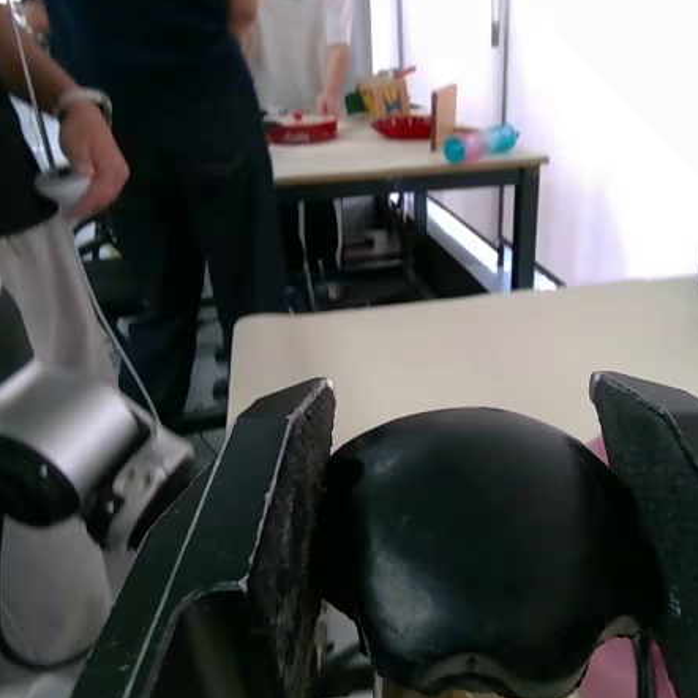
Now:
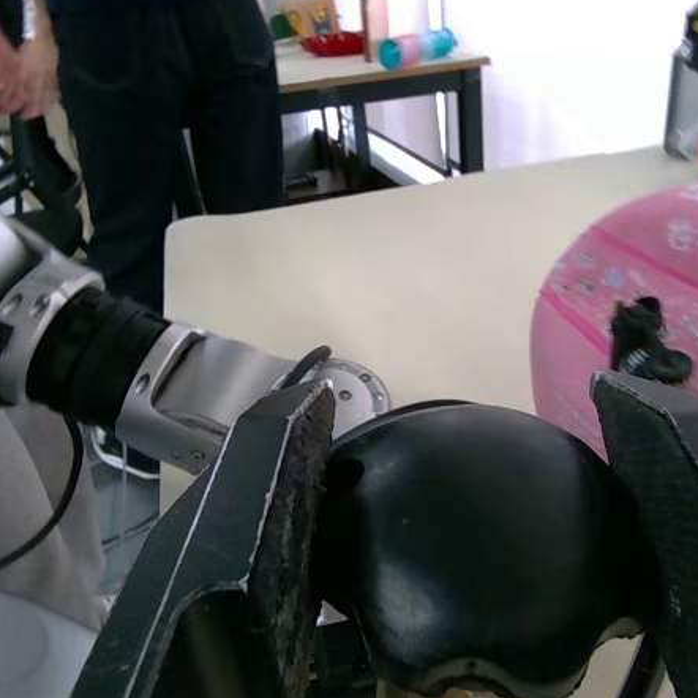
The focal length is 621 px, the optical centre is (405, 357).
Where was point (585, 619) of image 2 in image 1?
on the gripper
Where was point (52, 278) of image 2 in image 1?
[157, 455]
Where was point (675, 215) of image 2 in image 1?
hidden
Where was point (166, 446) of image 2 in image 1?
hidden
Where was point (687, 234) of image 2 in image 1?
hidden
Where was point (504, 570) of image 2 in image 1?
on the gripper
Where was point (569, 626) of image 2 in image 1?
on the gripper
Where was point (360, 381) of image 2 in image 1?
hidden
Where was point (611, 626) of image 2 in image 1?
on the gripper
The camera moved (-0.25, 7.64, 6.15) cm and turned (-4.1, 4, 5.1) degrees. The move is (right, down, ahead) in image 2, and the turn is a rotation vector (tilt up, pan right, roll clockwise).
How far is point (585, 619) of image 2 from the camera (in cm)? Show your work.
Match in image 1: it moves with the camera, so can't triangulate
Depth ≈ 6.8 cm
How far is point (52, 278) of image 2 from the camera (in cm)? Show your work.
Match in image 1: (157, 455)
Lens distortion: small
Without the rotation = (157, 455) rotated by (4.1, -4, -5.1) degrees = (116, 436)
Shift in y = 436 - 278 = 158 px
Pixels from centre = 436 - 357 = 79 px
Depth = (focal length · move down - pixels from centre · move ahead) / shift = (621 · 7.64 - 79 · 6.15) / 158 = (4744.44 - 485.85) / 158 = 4258.59 / 158 = 27.0 cm
